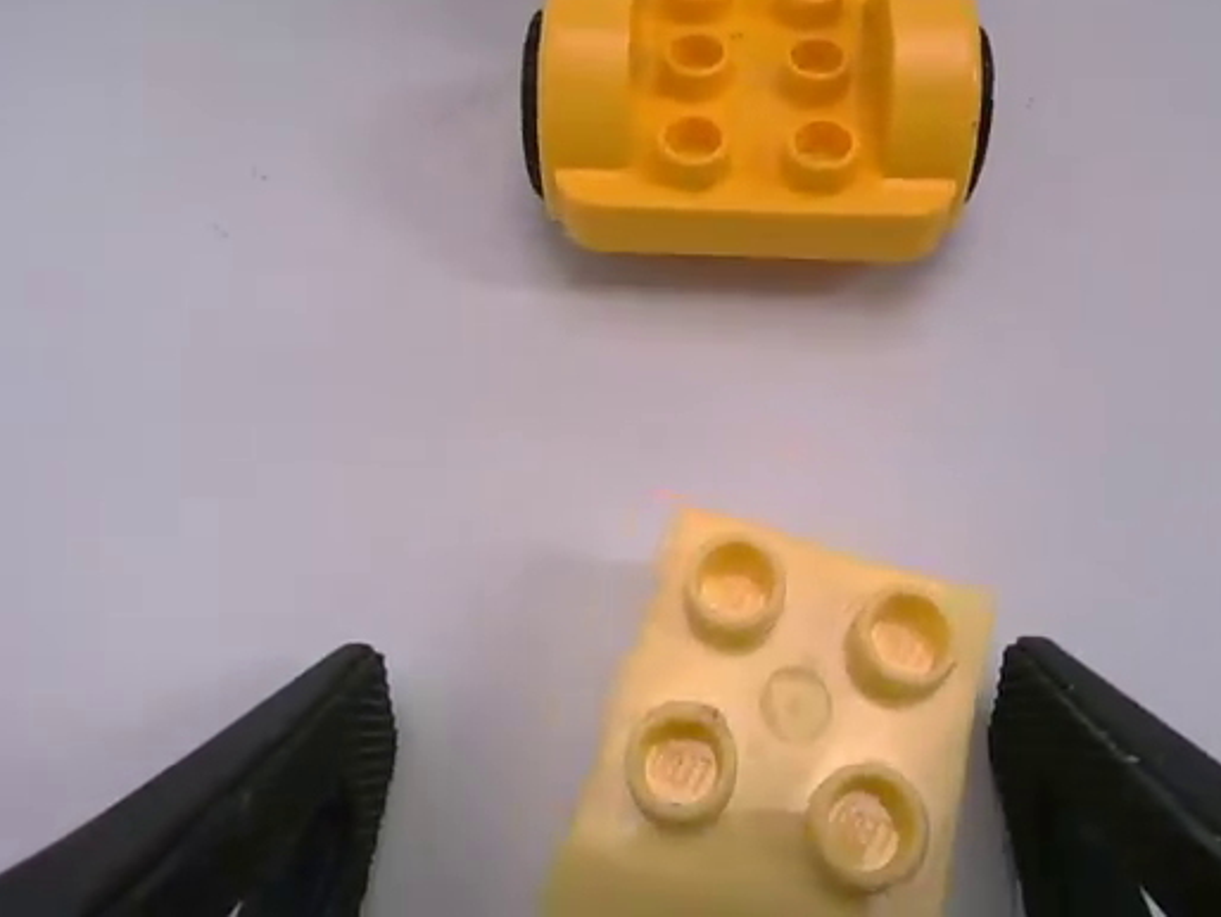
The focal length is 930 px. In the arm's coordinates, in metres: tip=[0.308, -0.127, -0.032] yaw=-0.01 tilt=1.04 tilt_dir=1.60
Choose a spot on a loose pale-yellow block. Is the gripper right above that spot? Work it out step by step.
Loose pale-yellow block: at (794, 704)
Going straight down, the gripper lands at: (699, 692)
Gap right in the image ≈ 0.009 m
Gap up in the image ≈ -0.004 m
Image right, in the arm's axes = (cos(yaw), sin(yaw)) = (cos(-0.01), sin(-0.01)) = (1.000, -0.010)
Image up, in the arm's axes = (-sin(yaw), cos(yaw)) = (0.010, 1.000)
Move = gap right × image right + gap up × image up = 0.009 × (1.000, -0.010) + (-0.004) × (0.010, 1.000) = (0.009, -0.004) m
New position = tip + move = (0.308, -0.127) + (0.009, -0.004) = (0.317, -0.131) m
Length of the move = √(0.009² + (-0.004)²) = 0.010 m
Lined up (within 0.02 m)? 0.010 < 0.02, so yes
